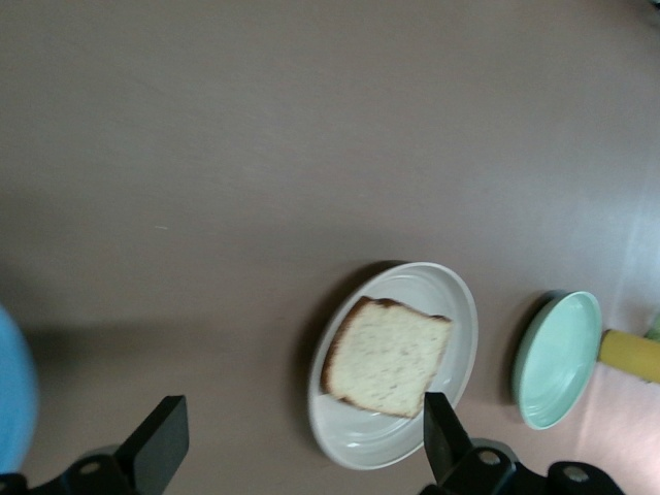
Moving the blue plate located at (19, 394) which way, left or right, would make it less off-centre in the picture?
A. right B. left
A

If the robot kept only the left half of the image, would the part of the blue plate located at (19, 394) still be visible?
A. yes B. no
A

